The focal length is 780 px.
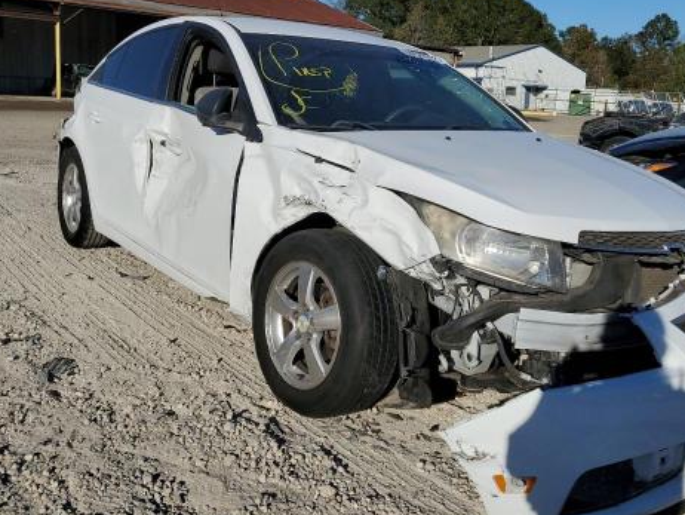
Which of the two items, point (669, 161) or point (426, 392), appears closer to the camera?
point (426, 392)

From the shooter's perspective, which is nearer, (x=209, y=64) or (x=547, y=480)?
(x=547, y=480)

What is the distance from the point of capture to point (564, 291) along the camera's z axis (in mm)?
2631

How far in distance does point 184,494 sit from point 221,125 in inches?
65.6

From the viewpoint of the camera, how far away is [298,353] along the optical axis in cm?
330

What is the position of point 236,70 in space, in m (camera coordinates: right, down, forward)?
(-0.53, -0.93, 3.88)

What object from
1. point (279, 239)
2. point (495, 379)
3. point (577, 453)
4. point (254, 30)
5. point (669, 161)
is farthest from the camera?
point (669, 161)

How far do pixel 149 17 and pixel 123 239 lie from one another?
87.4 ft

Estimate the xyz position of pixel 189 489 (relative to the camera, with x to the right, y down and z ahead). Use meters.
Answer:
(-0.54, 0.81, 2.80)

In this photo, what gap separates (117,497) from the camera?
2.72m

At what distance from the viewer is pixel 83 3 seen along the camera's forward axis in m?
25.6

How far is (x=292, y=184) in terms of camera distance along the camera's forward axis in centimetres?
330

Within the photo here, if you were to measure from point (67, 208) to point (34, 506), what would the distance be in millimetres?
3523

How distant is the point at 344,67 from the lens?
411 cm

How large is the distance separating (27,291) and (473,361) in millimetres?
3164

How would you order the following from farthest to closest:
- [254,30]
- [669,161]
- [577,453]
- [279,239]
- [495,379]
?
[669,161], [254,30], [279,239], [495,379], [577,453]

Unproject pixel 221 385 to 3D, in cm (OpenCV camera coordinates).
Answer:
(-55, 58, 366)

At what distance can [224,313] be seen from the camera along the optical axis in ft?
15.2

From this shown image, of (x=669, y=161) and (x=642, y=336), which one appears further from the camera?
(x=669, y=161)

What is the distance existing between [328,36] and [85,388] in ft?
7.56

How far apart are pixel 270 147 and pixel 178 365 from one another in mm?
1187

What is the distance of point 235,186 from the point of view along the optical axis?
362cm

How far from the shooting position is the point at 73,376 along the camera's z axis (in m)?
3.69
